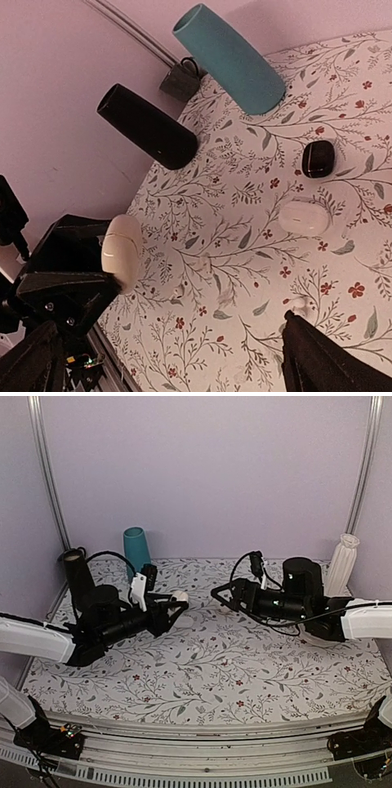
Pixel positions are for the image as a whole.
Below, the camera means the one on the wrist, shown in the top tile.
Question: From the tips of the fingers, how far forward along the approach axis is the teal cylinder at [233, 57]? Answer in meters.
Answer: roughly 0.385 m

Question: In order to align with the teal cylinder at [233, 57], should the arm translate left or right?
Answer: right

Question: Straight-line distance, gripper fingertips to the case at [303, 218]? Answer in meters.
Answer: roughly 0.255 m

